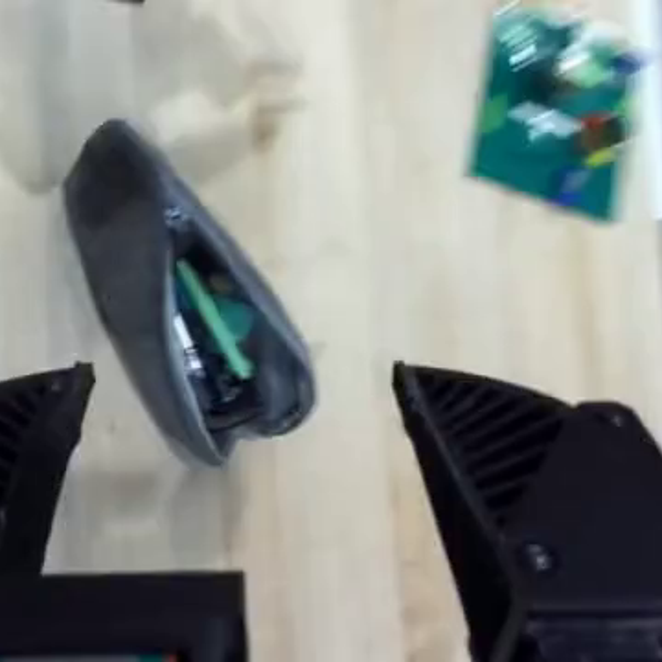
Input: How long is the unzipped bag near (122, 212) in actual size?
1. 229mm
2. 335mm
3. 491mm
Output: 1
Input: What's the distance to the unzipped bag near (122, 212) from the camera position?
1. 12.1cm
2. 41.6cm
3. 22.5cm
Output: 2
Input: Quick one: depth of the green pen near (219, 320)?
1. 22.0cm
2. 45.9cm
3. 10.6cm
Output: 2
